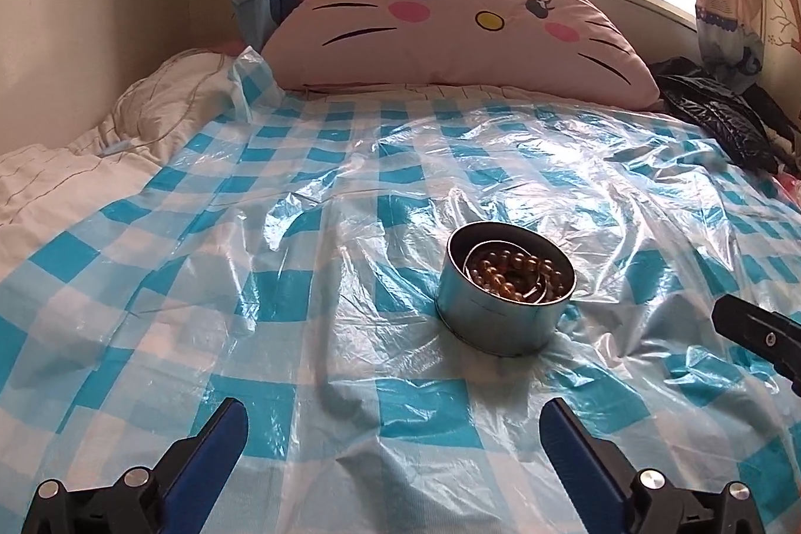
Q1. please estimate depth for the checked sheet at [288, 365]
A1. 8.9 inches

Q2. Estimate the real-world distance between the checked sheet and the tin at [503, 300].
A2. 5.5 inches

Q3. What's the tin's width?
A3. 3.4 inches

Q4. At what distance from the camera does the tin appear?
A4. 8.3 inches

